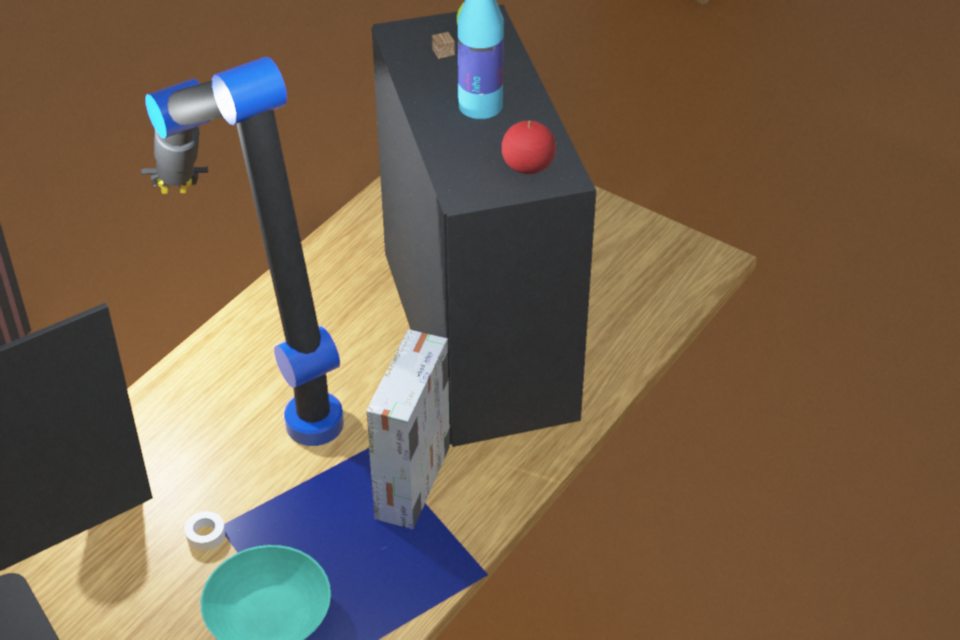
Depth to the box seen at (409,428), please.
6.7 feet
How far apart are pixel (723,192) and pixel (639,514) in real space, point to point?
3.3 feet
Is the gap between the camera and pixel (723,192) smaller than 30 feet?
Yep
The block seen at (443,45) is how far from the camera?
7.2 feet
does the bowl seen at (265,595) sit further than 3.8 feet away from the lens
Yep
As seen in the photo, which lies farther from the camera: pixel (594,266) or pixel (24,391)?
Pixel (594,266)
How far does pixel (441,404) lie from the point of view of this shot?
7.1 feet
